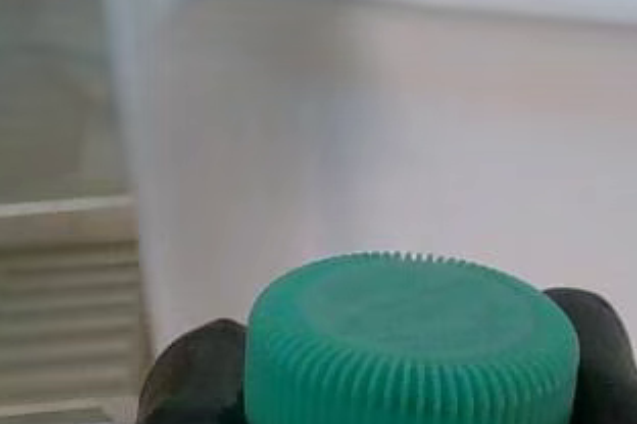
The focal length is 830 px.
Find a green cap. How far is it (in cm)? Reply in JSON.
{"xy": [409, 382], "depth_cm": 6.4}
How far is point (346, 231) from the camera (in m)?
0.30
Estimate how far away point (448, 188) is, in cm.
27.1
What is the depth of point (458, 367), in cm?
6.5
